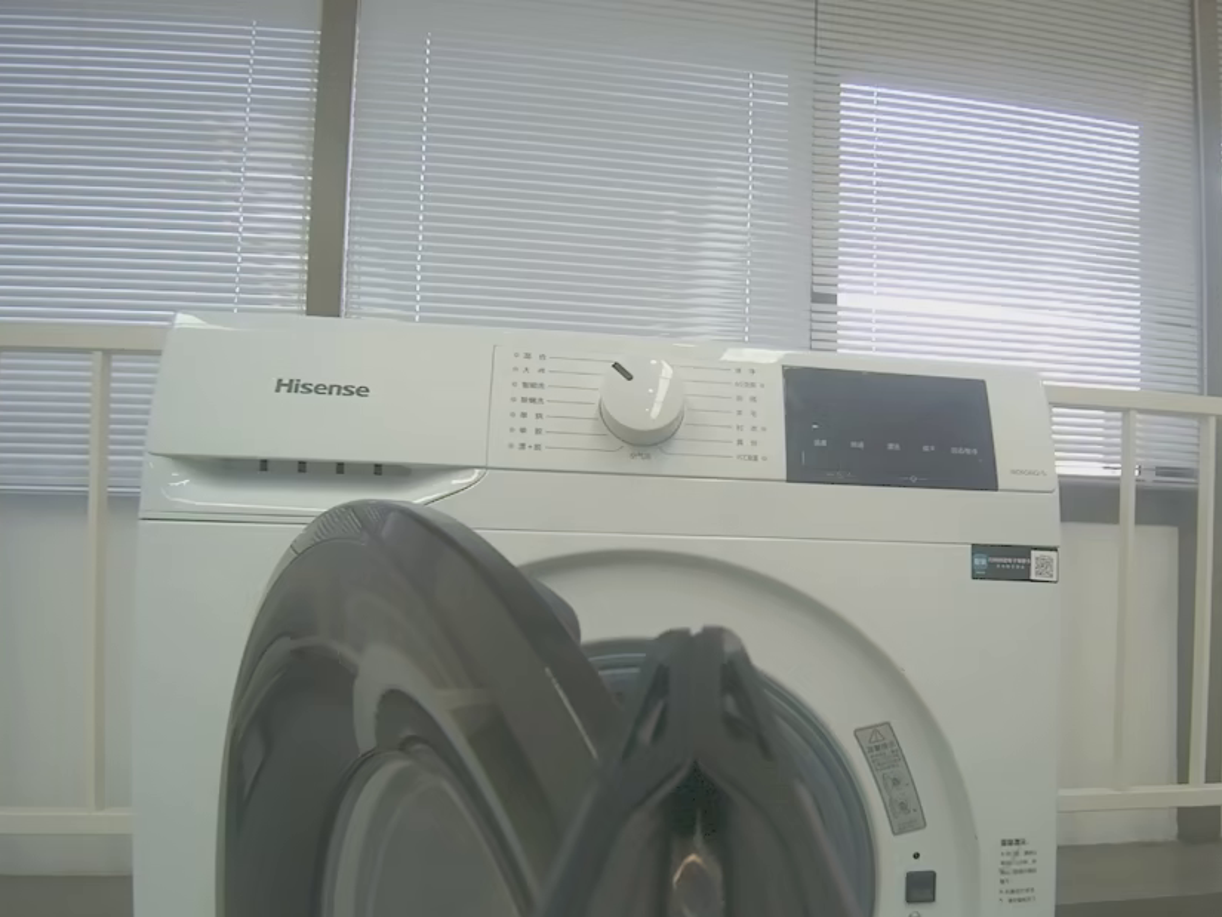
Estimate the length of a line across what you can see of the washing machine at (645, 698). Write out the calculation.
Actual size ≈ 54.9 cm
Endpoints: (136, 689), (1055, 707)
Apparent size = √((1055 - 136)² + (707 - 689)²) = 919 px
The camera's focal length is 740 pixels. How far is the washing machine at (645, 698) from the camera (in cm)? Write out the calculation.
Depth = focal length × actual size / apparent size = 740 × 54.9 / 919 = 44.2 cm
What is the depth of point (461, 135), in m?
1.179
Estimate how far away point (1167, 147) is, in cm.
132.3
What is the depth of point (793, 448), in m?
0.462
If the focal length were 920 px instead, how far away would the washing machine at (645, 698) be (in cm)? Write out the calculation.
Depth = focal length × actual size / apparent size = 920 × 54.9 / 919 = 55.0 cm
